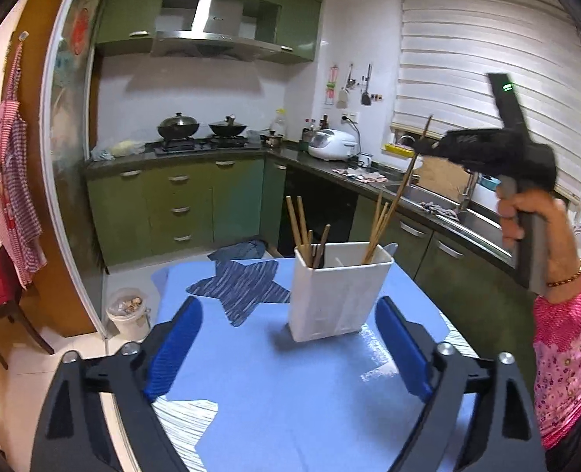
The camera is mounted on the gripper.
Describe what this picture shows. A kitchen with green cabinets and dark counters, seen past two gripper fingers, with a white container of gold-brown sticks on a blue surface and a hand at the right holding a black device.
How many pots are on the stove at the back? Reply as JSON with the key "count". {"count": 2}
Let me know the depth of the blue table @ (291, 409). 26.4 centimetres.
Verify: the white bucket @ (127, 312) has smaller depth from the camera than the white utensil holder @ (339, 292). No.
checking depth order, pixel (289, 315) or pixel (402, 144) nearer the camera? Pixel (289, 315).
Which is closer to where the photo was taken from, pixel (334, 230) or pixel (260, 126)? Pixel (334, 230).
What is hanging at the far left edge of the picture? A red and white checked cloth
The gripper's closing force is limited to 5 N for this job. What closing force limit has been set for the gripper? 5 N
